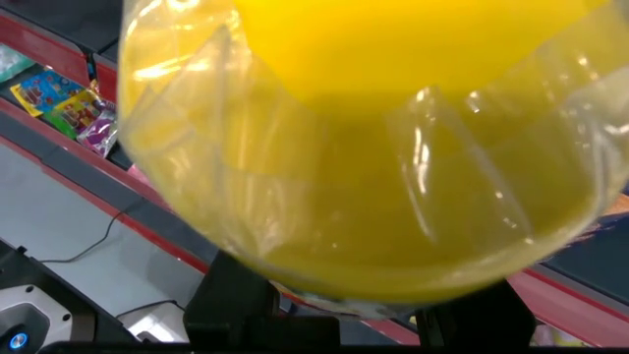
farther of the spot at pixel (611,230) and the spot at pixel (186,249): The spot at pixel (186,249)
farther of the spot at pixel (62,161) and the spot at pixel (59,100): The spot at pixel (62,161)
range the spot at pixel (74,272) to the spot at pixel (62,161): 16.4 inches
